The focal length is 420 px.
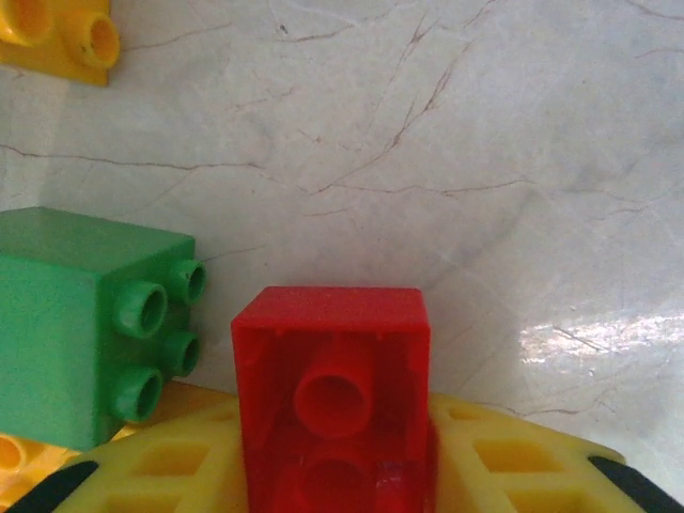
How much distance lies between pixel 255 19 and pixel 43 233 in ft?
0.183

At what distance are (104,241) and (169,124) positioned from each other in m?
0.027

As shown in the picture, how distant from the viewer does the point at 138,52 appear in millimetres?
83

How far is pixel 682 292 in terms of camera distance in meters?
0.079

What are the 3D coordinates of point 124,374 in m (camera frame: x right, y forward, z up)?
(-0.035, 0.069, -0.019)

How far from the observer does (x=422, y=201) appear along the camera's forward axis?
8.2 cm

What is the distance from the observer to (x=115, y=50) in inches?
3.13

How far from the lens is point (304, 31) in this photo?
78mm

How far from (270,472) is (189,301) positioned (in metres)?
0.035

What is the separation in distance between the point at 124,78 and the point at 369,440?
8.5 centimetres

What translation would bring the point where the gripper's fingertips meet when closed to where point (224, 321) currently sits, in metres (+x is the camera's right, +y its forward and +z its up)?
(-0.026, 0.001, 0.021)

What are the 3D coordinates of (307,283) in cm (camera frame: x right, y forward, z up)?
(-0.6, 8.9, -0.5)

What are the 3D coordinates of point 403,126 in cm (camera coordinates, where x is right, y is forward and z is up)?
(1.3, 8.0, 2.5)

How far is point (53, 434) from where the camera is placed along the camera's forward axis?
2.69 inches

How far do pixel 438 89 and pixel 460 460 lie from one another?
63mm

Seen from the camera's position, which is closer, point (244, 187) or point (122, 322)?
point (122, 322)

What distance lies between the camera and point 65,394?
66 mm

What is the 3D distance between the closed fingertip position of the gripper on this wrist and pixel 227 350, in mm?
29

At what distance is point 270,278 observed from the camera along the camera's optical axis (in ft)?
0.296

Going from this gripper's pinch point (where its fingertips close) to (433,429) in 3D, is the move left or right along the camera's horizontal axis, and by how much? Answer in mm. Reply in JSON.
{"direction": "right", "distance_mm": 17}

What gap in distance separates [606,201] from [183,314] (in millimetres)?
87

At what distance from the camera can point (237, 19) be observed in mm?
79

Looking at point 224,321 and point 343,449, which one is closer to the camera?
point 343,449
